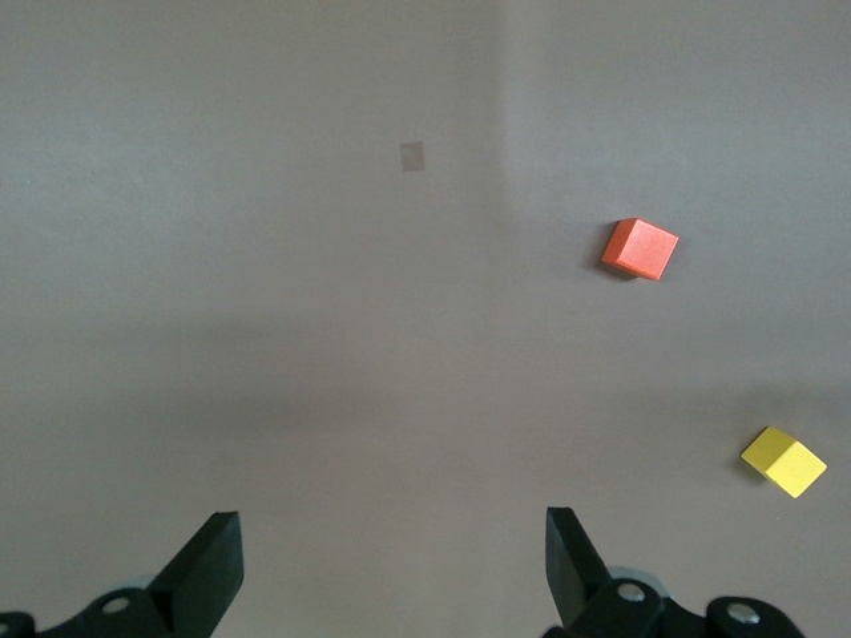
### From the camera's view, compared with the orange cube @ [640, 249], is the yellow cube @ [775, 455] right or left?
right

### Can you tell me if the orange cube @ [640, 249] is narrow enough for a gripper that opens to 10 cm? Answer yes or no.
yes

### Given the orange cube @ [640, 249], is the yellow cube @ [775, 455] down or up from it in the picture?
down

